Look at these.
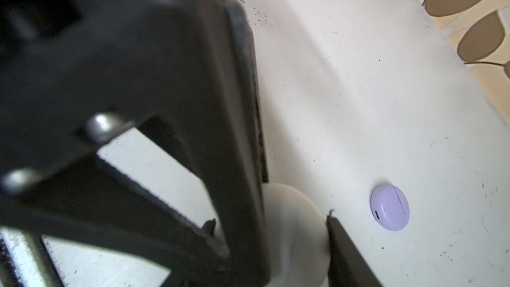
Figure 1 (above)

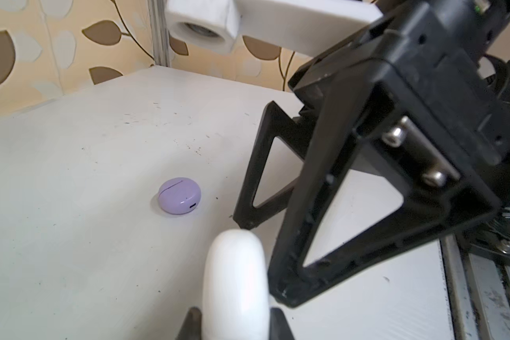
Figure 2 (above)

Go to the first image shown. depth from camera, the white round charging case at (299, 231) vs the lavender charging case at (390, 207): closer
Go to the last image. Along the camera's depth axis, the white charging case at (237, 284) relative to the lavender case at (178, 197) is closer.
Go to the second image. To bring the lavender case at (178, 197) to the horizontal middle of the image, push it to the right.
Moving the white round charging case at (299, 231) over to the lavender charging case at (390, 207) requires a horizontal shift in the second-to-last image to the right.
